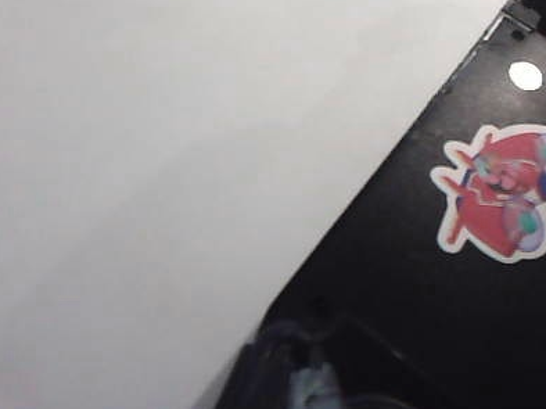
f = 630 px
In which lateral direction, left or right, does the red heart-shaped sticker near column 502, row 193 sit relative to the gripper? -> right
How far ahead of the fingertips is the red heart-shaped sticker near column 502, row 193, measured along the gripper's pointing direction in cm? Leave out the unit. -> 6
